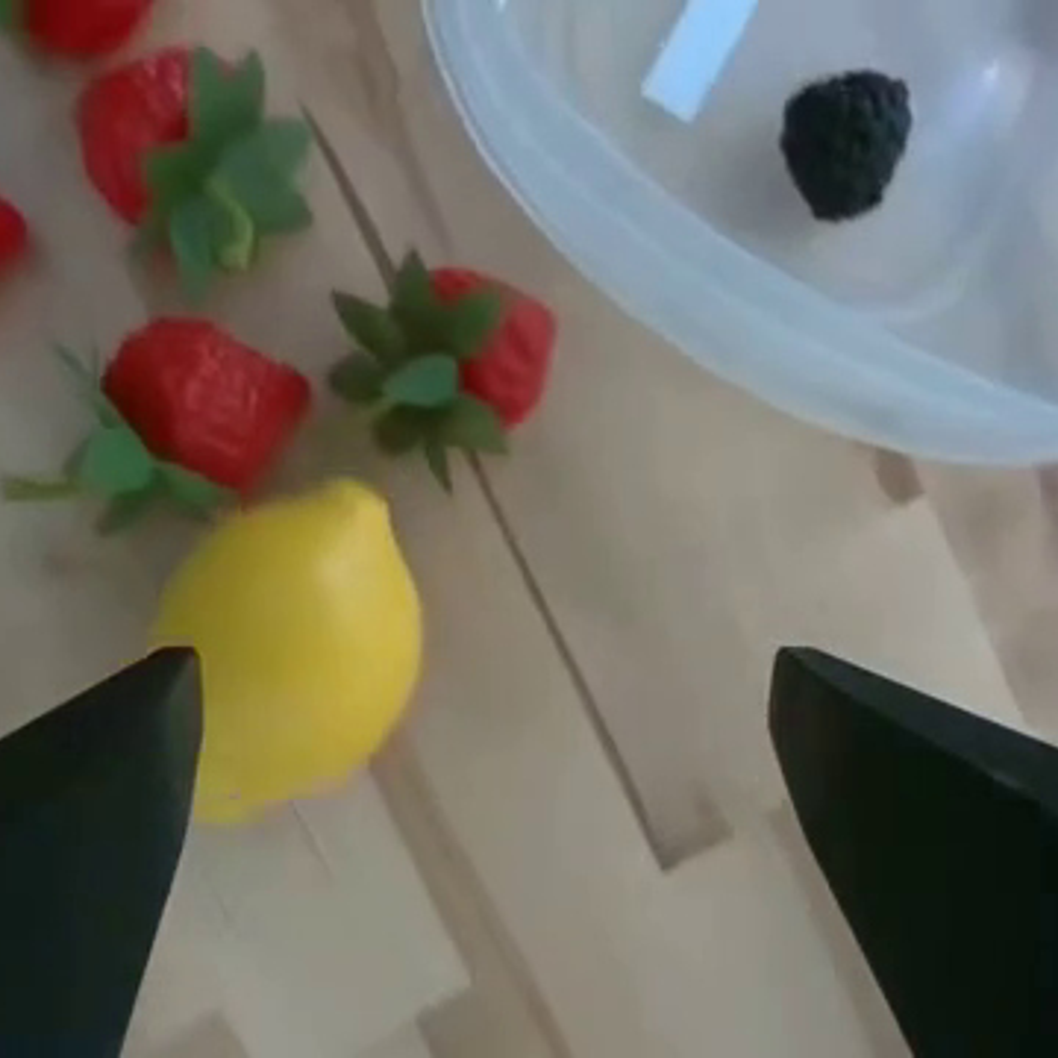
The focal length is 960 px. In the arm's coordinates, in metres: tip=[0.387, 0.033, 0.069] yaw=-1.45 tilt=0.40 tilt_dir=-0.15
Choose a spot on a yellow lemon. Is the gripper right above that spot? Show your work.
Yellow lemon: at (289, 648)
Where the gripper would land: (435, 633)
Error right in the image ≈ -0.027 m
Error up in the image ≈ 0.000 m
Image right, in the arm's axes = (cos(yaw), sin(yaw)) = (cos(-1.45), sin(-1.45)) = (0.121, -0.993)
Image up, in the arm's axes = (-sin(yaw), cos(yaw)) = (0.993, 0.121)
Move = error right * image right + error up * image up = -0.027 * (0.121, -0.993) + 0.000 * (0.993, 0.121) = (-0.003, 0.027) m
Target = tip + move = (0.387, 0.033) + (-0.003, 0.027) = (0.384, 0.060) m
Distance to move = sqrt((-0.003)^2 + 0.027^2) = 0.027 m
Lined up (within 0.02 m)? 0.027 >= 0.02, so no
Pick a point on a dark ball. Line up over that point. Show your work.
Dark ball: at (847, 139)
Where the gripper would land: (435, 633)
Error right in the image ≈ 0.075 m
Error up in the image ≈ 0.094 m
Image right, in the arm's axes = (cos(yaw), sin(yaw)) = (cos(-1.45), sin(-1.45)) = (0.121, -0.993)
Image up, in the arm's axes = (-sin(yaw), cos(yaw)) = (0.993, 0.121)
Move = error right * image right + error up * image up = 0.075 * (0.121, -0.993) + 0.094 * (0.993, 0.121) = (0.102, -0.063) m
Target = tip + move = (0.387, 0.033) + (0.102, -0.063) = (0.489, -0.030) m
Distance to move = sqrt(0.102^2 + (-0.063)^2) = 0.120 m
Lined up before the move (within 0.02 m)? 0.120 >= 0.02, so no
